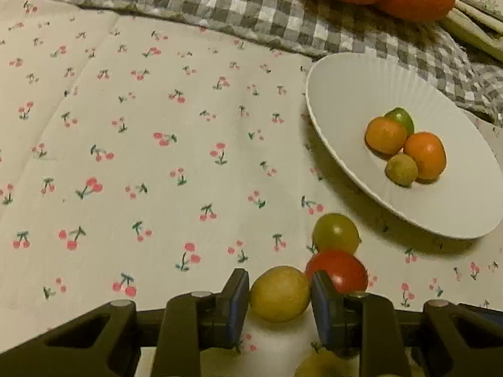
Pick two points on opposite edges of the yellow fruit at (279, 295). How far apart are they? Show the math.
Actual size ≈ 2.8 cm
Edges: (279, 266), (279, 324)
Size in the image = 324 − 266 = 58 px
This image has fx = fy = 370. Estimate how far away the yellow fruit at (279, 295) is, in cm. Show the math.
Depth = focal length × actual size ÷ size in the image = 370 × 2.8 ÷ 58 = 17.9 cm
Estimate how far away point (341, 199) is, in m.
0.275
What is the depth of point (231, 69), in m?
0.317
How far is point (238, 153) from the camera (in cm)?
26.2
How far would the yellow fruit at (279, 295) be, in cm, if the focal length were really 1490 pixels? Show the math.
Depth = focal length × actual size ÷ size in the image = 1490 × 2.8 ÷ 58 = 71.9 cm
